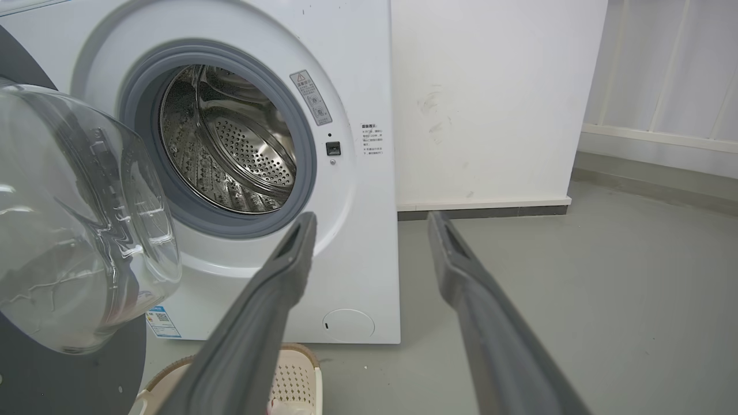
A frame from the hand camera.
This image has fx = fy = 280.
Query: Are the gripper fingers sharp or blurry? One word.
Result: Blurry
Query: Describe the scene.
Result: A white front-loading washing machine stands open on a grey floor, showing its perforated metal drum. A light-coloured basket sits on the floor in front of it, and two dark gripper fingers reach in from the bottom of the view. A white wall and a pale railing-like structure are in the background.
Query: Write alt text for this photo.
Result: A gripper's two fingers point toward an open white front-loading washing machine with a basket on the floor below it.
Query: please estimate depth for the spot at pixel [436, 135]
Measure in millimetres. Tell me briefly.
Result: 1002 millimetres from the camera.
Query: When you look at this picture and think about how far things are from the camera, which would you say is nearer, the white wall at [490, 87] or the spot at pixel [527, 207]? Tell me briefly.
Result: It's the white wall at [490, 87].
Query: What's the z-distance of the spot at pixel [465, 187] from the camera, in millimetres? Tell me briefly.
Result: 1083 millimetres.
